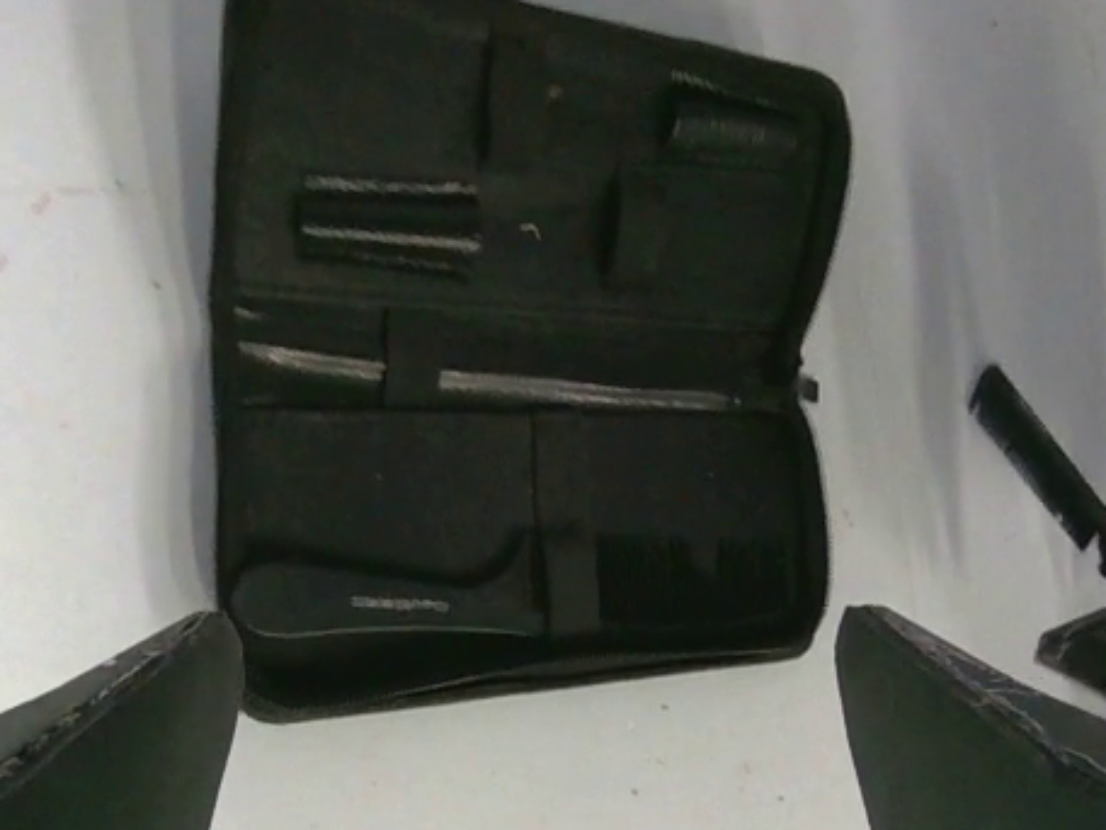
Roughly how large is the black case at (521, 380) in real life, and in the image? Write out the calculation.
Real size ≈ 20.6 cm
Edge pixels: (506, 689), (540, 8)
Apparent size = √((540 - 506)² + (689 - 8)²) = 682 px
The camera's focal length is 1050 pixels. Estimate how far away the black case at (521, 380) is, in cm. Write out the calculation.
Distance = focal length · real size / apparent size = 1050 · 20.6 / 682 = 31.7 cm
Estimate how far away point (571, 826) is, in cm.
34.5
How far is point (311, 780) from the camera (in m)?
0.303
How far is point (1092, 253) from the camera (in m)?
0.507
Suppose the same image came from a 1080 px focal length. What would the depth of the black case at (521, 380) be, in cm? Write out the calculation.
Distance = focal length · real size / apparent size = 1080 · 20.6 / 682 = 32.6 cm
